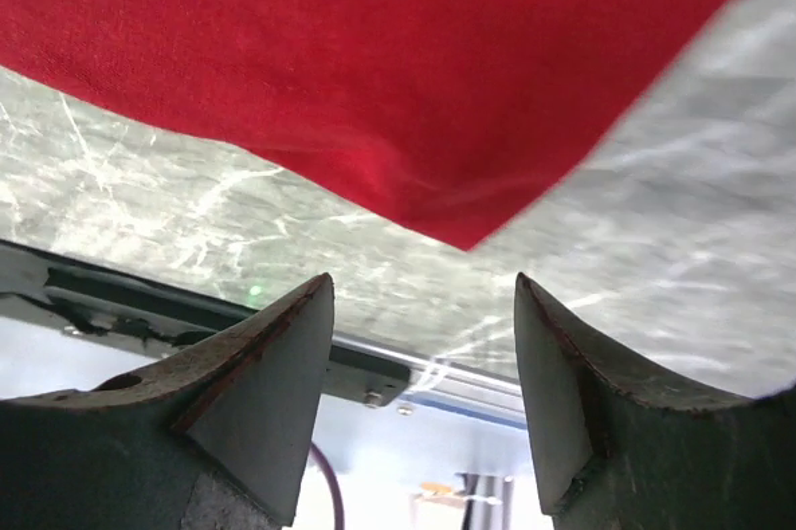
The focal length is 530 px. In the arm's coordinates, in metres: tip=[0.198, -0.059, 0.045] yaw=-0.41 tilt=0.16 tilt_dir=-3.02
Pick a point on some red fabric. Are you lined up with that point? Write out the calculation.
Red fabric: pixel (427, 57)
Where the gripper would land: (436, 202)
Offset right in the picture: about -0.002 m
Offset up in the picture: about 0.055 m
Picture right, in the arm's axes = (cos(yaw), sin(yaw)) = (cos(-0.41), sin(-0.41)) = (0.917, -0.399)
Picture up, in the arm's axes = (-sin(yaw), cos(yaw)) = (0.399, 0.917)
Move = offset right * picture right + offset up * picture up = -0.002 * (0.917, -0.399) + 0.055 * (0.399, 0.917) = (0.020, 0.051) m
Target = tip + move = (0.198, -0.059) + (0.020, 0.051) = (0.218, -0.008) m
Distance to move = sqrt(0.020^2 + 0.051^2) = 0.055 m
Lined up (within 0.02 m)? 0.055 >= 0.02, so no
